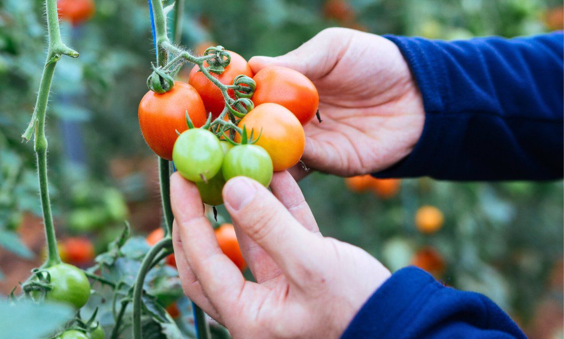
Not the length, the width: how wide is the tomato cluster (cm)? A rough figure will do. 12cm.
how wide is the ripening tomato near (x=169, y=116), more than 3cm? Write 1 for yes and 0 for no. 1
Find the true width of the green unripe tomato near (x=197, y=155). (Unit: cm) A rough figure will do. 3cm.
